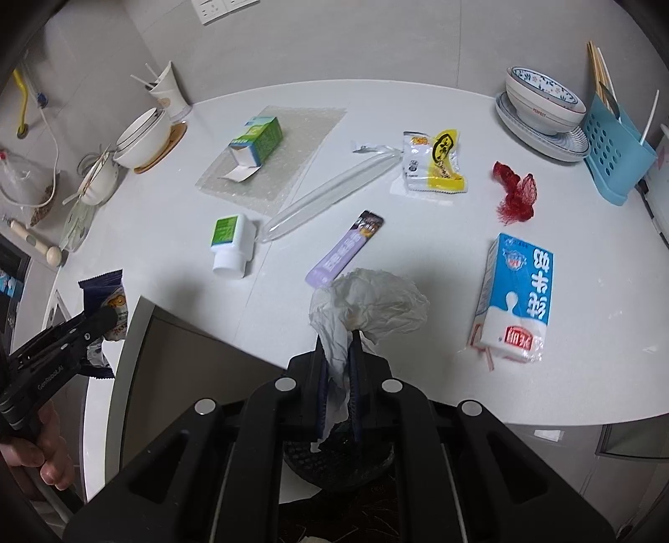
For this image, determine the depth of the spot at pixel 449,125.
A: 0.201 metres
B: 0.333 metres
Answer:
B
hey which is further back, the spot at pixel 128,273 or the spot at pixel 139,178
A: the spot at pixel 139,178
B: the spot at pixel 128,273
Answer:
A
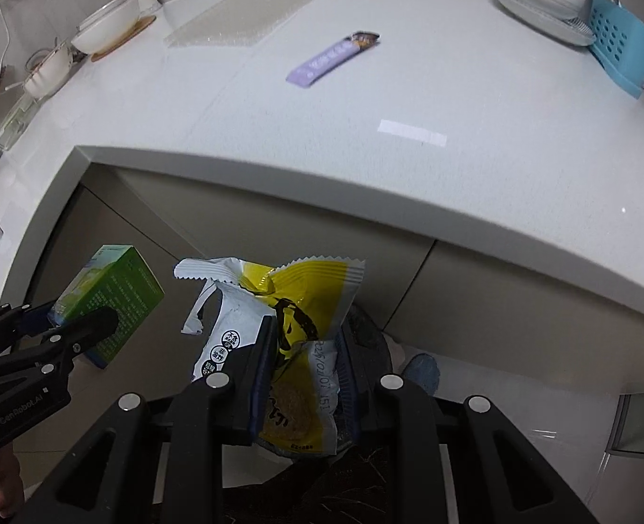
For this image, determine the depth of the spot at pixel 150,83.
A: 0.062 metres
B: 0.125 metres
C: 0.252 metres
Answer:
C
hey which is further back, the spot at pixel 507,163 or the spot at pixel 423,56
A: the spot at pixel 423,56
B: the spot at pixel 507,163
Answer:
A
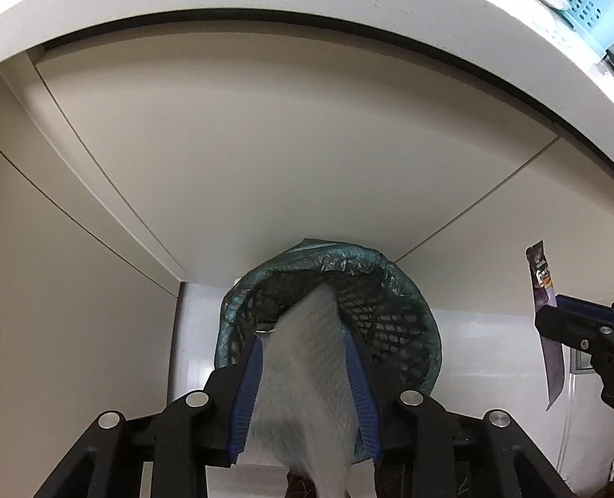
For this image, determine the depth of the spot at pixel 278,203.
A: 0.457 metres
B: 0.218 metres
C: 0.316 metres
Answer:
C
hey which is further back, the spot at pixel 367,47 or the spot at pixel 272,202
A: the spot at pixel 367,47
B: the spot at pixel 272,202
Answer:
B
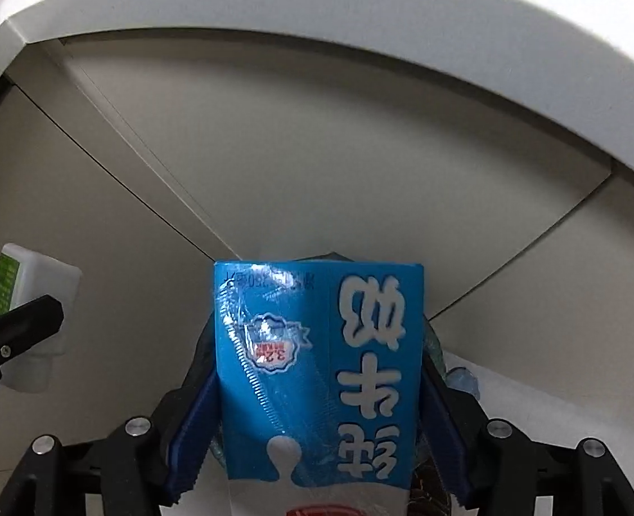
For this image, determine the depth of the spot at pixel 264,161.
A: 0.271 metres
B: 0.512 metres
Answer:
A
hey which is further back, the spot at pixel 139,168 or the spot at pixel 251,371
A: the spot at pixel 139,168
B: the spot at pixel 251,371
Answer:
A
